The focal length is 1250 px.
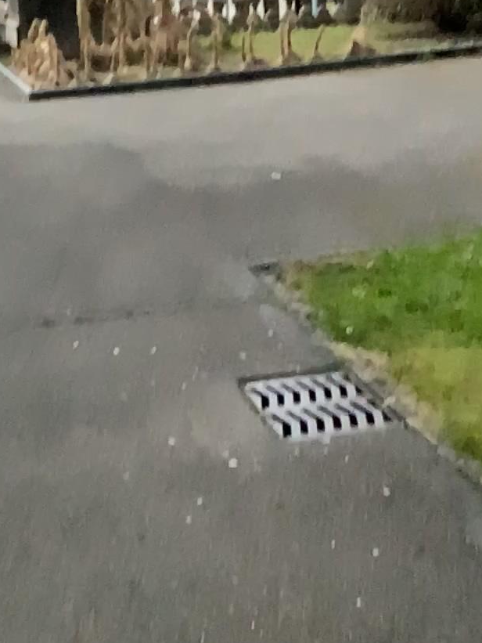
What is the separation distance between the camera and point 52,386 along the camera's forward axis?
169 inches

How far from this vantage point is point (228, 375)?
434 cm

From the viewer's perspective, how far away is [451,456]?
362 centimetres

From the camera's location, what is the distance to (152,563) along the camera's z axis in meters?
3.10

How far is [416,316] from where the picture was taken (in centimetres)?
479

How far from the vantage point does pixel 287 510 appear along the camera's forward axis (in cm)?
334
